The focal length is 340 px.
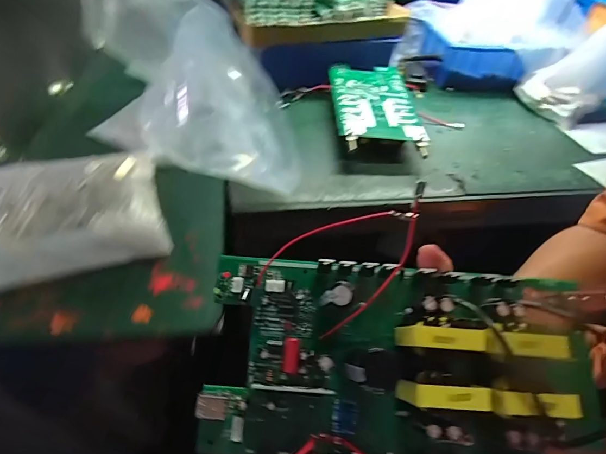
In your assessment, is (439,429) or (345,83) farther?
(345,83)

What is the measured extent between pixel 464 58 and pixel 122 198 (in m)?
0.654

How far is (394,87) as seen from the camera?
646 millimetres

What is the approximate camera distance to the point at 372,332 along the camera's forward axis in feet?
0.779

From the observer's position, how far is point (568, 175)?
0.547m

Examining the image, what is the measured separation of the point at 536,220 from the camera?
54.2 centimetres

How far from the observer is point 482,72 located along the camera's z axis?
716mm

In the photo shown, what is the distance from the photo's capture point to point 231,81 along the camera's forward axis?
1.804 feet

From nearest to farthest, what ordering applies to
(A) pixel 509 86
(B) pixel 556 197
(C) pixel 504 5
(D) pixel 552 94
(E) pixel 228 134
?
(B) pixel 556 197, (E) pixel 228 134, (D) pixel 552 94, (A) pixel 509 86, (C) pixel 504 5

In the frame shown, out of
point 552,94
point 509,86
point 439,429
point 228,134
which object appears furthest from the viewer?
point 509,86

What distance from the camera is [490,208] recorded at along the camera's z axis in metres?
0.501

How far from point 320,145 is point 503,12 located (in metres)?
0.573

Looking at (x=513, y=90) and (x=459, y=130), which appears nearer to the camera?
(x=459, y=130)

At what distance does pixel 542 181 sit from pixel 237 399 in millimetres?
518

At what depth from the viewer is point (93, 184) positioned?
0.375 m

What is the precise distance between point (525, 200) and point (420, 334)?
0.386 metres

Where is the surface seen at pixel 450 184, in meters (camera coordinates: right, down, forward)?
(0.204, -0.058, 0.512)

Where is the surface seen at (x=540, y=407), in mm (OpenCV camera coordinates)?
(130, 101, 197)

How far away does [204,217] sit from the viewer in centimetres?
41.2

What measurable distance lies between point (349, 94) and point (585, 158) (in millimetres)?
378

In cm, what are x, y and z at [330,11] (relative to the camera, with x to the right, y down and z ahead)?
(4.9, -42.0, 71.5)

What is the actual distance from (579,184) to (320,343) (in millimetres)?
491

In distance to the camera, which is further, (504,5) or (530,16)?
(530,16)
